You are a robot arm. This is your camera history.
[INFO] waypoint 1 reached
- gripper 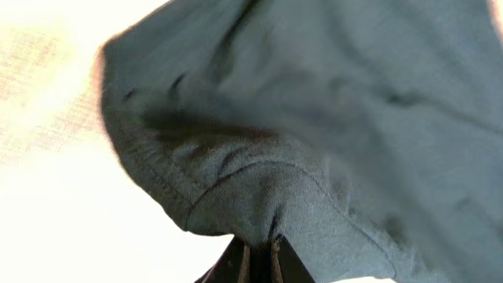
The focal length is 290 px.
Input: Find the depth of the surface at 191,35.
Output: ~21.7 cm
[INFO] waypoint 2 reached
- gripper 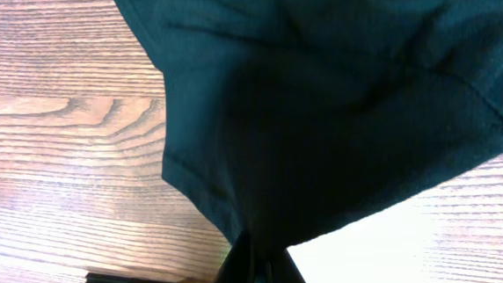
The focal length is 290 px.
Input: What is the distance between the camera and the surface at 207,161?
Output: ~21.0 cm
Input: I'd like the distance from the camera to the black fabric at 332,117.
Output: ~18.0 cm
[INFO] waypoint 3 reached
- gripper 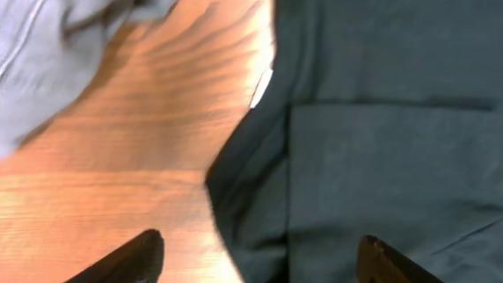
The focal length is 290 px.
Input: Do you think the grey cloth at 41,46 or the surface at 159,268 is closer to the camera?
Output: the surface at 159,268
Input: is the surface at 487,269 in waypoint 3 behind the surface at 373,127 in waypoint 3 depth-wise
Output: yes
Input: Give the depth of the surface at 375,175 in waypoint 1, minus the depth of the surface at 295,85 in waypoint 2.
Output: 10.6 cm
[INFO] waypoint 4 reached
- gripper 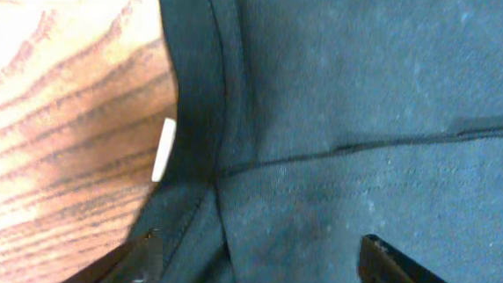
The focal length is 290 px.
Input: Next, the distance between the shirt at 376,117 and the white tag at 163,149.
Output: ~9.4 cm
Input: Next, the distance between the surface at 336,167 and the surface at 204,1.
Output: ~8.8 cm
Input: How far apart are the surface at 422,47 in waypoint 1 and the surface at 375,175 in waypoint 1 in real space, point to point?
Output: ~13.4 cm
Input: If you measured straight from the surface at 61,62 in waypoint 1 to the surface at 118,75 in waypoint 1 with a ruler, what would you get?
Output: ~3.6 cm
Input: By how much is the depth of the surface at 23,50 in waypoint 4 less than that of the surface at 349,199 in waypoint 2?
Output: 7.9 cm
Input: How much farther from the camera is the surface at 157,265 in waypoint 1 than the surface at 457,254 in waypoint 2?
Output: 4.5 cm
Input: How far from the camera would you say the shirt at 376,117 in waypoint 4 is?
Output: ~12.5 cm
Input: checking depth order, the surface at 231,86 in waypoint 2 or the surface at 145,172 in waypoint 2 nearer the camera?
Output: the surface at 231,86 in waypoint 2
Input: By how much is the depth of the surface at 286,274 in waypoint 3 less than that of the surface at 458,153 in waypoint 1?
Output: 4.7 cm
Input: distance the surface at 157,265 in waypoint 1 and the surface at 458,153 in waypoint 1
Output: ~33.0 cm
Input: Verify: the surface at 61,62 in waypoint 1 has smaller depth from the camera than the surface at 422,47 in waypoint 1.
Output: yes
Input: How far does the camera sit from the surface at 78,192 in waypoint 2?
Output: ~26.8 cm
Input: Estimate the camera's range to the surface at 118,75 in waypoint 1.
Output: ~21.1 cm
